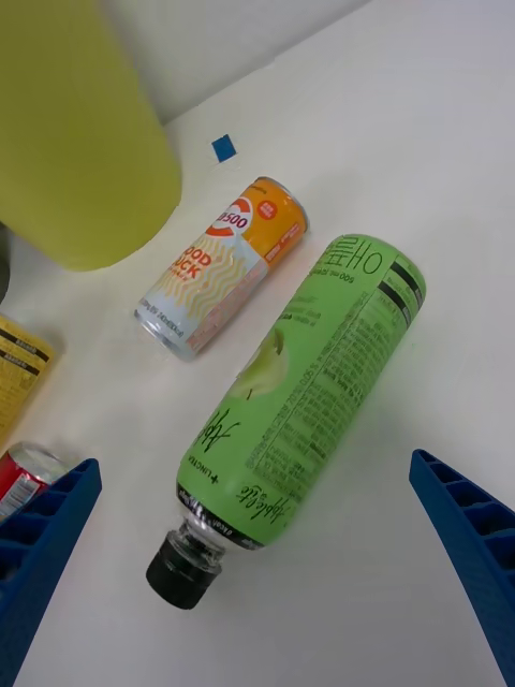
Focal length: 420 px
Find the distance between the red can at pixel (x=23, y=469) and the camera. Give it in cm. Approximately 24.9 cm.
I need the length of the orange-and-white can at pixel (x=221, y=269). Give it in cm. I'd guess 13.0 cm.
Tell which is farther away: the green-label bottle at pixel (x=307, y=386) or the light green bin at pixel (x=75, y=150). Probably the light green bin.
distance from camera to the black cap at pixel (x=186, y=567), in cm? The depth is 19.5 cm.
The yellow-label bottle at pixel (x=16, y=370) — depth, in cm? 31.7 cm, roughly.
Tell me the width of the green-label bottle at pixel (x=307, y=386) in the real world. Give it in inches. Probably around 2.4 in.
